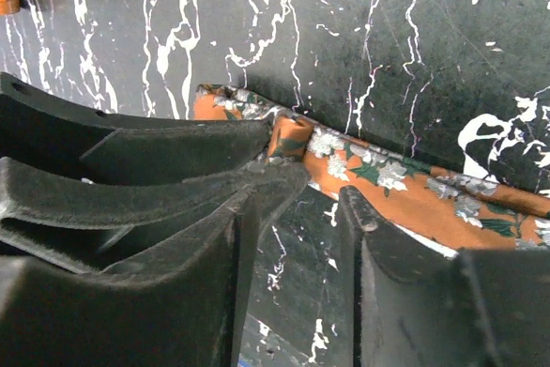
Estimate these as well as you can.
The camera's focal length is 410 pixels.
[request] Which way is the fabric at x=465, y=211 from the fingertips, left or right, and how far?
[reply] Best guess: 6.9 centimetres to the right.
